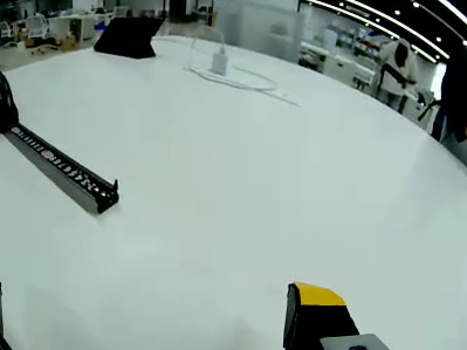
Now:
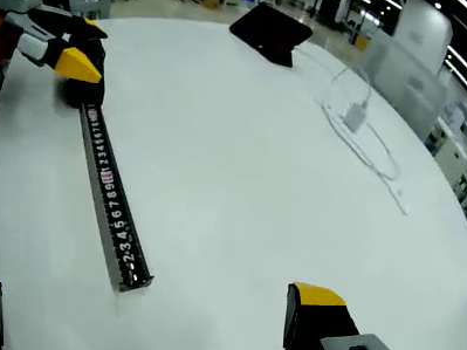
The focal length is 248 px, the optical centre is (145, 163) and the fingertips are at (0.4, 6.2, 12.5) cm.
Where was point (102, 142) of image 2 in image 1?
[33, 140]
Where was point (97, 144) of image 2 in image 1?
[33, 145]
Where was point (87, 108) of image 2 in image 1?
[9, 128]
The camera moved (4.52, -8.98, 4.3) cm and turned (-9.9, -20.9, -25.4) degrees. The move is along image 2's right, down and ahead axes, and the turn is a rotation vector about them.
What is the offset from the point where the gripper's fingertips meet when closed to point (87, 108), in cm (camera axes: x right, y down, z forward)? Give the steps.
Same point in image 1: (9, 128)
Lens distortion: too large to triangulate
Depth ≈ 29.0 cm
Right of the camera ≈ -7.0 cm
Down from the camera ≈ -6.7 cm
From the fingertips = (right, down, depth) − fingertips = (-7.0, -6.7, 29.0) − (0.4, 6.2, 12.5) = (-7.4, -12.9, 16.5) cm
Between the fingers? no
